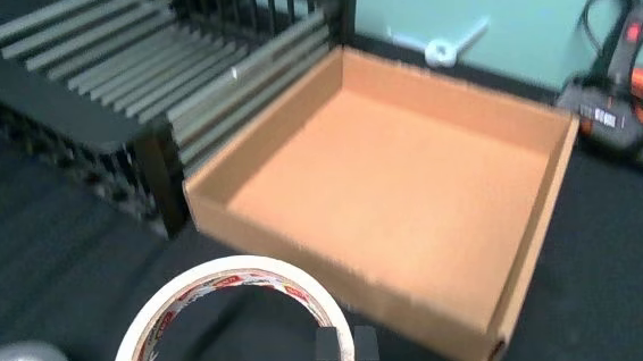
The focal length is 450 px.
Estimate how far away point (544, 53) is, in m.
0.40
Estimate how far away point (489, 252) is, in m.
0.28
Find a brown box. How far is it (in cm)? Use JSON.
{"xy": [399, 181], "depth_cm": 32.8}
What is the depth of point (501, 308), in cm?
23.4
